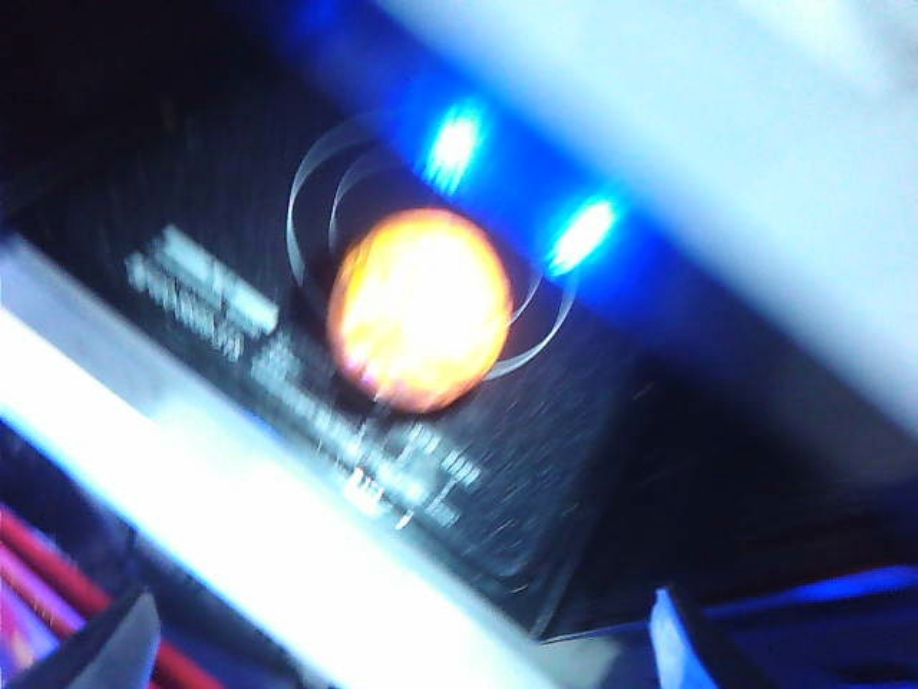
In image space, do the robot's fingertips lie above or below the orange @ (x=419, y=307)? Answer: below
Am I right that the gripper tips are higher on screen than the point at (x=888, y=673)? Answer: yes
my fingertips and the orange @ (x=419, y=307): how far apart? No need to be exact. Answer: ~0.16 metres
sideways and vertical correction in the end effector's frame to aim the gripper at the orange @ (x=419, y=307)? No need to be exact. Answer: 0.01 metres left, 0.04 metres down
